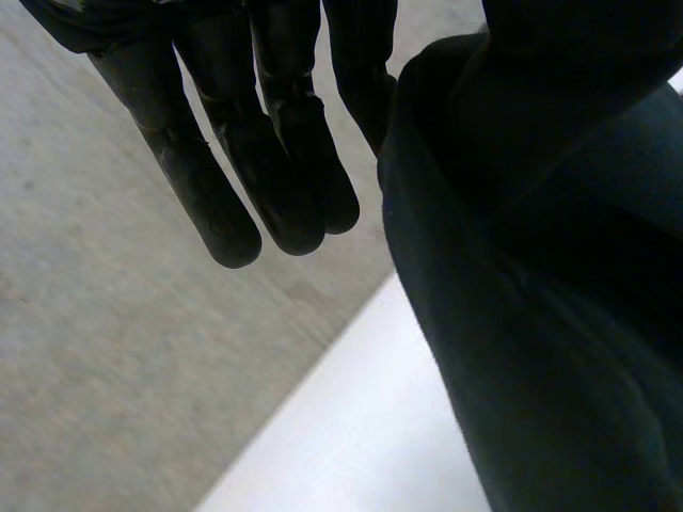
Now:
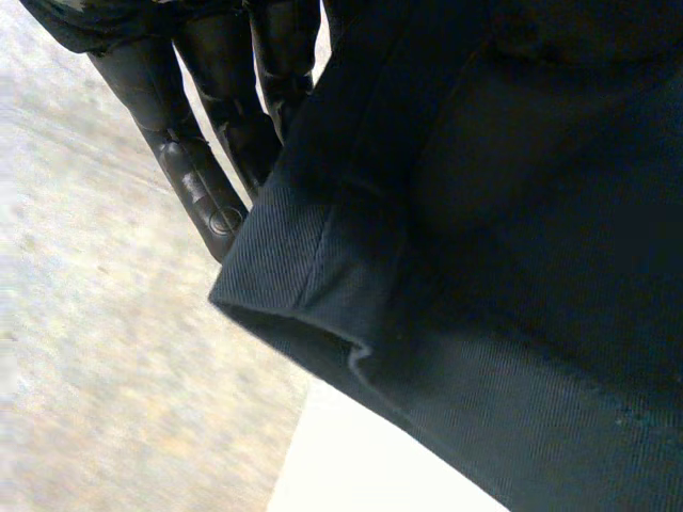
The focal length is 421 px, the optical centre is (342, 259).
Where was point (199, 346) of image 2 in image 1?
[171, 365]
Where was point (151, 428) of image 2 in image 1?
[99, 423]
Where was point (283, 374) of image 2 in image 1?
[231, 418]
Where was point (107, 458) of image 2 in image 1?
[49, 436]
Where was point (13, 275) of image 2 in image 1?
[51, 251]
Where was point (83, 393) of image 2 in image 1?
[58, 369]
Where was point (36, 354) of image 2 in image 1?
[37, 322]
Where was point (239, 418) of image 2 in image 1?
[177, 443]
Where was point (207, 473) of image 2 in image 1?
[128, 484]
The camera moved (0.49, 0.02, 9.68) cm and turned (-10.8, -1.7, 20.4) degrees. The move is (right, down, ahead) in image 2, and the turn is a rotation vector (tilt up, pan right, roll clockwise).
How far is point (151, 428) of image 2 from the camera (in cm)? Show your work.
Match in image 1: (99, 423)
Lens distortion: small
Corrected for the turn = (99, 423) rotated by (10.8, 1.7, -20.4) degrees = (184, 402)
Disparity in x = 184 - 151 = 33 px
Pixels from centre = 184 - 342 = -158 px
Depth = (focal length · move right - pixels from centre · move ahead) / disparity = (421 · 0.49 - (-158) · 9.68) / 33 = (206.29 - (-1529.44)) / 33 = 1735.73 / 33 = 52.6 cm
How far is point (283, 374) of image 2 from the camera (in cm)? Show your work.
Match in image 1: (231, 418)
Lens distortion: small
Corrected for the turn = (231, 418) rotated by (10.8, 1.7, -20.4) degrees = (295, 358)
Disparity in y = 358 - 374 = -16 px
Pixels from centre = 358 - 259 = 99 px
Depth = (focal length · move down - pixels from centre · move ahead) / disparity = (421 · 0.02 - 99 · 9.68) / (-16) = (8.42 - 958.32) / (-16) = -949.9 / (-16) = 59.4 cm
